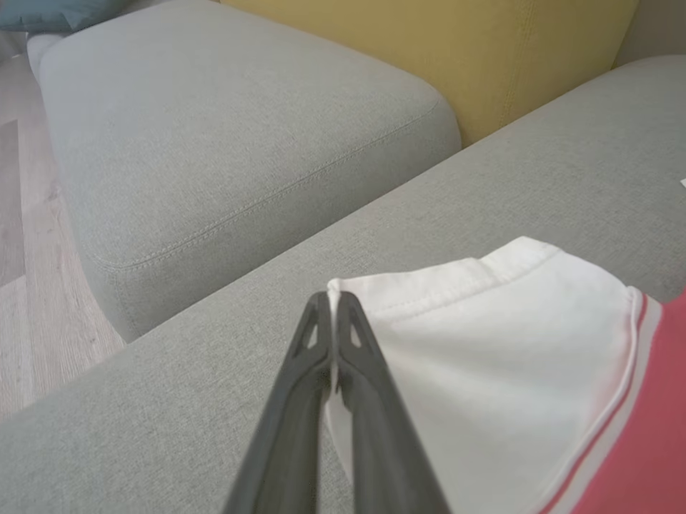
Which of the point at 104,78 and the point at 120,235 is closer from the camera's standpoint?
the point at 120,235

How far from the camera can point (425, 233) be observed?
11.34 inches

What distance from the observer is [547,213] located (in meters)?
0.279

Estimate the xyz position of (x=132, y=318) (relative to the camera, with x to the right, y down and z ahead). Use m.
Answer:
(-0.240, 0.070, 0.386)

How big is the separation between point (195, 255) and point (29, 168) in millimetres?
1331

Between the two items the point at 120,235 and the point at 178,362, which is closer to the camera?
the point at 178,362

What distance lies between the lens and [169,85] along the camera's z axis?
578 millimetres

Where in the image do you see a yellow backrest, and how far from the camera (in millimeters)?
(482, 57), 507 millimeters

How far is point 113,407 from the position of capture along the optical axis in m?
0.226

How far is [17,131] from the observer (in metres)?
1.461

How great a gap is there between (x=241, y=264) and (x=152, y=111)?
308 mm

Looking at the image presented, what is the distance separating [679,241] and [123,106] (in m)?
0.707

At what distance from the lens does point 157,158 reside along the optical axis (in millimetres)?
440

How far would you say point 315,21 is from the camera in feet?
2.522

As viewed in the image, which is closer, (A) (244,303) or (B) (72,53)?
(A) (244,303)

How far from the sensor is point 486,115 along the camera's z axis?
555 mm

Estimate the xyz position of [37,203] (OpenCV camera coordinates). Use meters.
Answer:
(-0.975, -0.174, 1.065)

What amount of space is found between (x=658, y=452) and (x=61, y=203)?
1.385m
